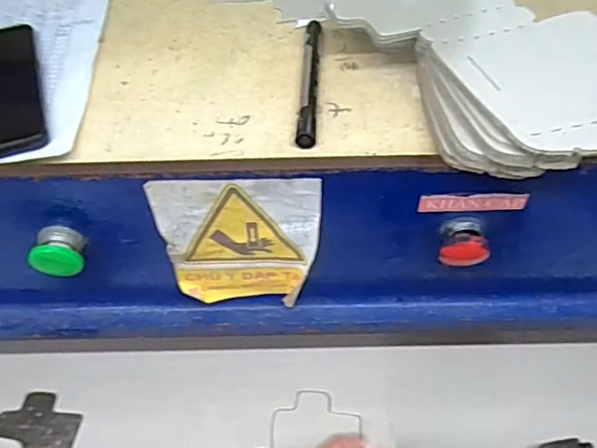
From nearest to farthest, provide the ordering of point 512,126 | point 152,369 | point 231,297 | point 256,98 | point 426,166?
point 512,126 → point 426,166 → point 256,98 → point 231,297 → point 152,369

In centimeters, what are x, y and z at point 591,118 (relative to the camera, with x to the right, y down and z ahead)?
(18.6, -6.7, 36.2)

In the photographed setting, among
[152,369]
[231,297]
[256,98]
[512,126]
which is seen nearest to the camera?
[512,126]

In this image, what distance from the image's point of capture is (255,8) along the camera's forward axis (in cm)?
54.3

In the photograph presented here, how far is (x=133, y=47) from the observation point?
0.509 metres

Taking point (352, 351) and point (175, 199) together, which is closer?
point (175, 199)

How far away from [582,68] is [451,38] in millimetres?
93

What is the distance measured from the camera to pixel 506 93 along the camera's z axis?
1.246 ft

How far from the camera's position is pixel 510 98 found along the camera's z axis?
0.375 metres

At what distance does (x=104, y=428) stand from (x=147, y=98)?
0.365 meters

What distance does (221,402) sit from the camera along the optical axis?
24.80 inches

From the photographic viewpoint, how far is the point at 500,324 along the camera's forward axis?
548 mm

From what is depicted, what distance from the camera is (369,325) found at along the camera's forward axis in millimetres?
551

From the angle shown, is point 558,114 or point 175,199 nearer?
point 558,114

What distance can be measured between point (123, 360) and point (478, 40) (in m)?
0.492

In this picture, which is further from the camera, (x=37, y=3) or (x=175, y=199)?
(x=37, y=3)

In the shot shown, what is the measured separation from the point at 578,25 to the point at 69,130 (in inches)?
15.58

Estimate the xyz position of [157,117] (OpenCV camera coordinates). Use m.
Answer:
(-0.111, -0.084, 0.456)

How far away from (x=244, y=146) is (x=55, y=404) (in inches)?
15.79

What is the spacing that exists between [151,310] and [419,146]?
0.304 meters

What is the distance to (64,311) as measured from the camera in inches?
22.25

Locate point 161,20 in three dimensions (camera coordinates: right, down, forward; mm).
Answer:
(-127, -188, 534)

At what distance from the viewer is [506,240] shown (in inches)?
18.97
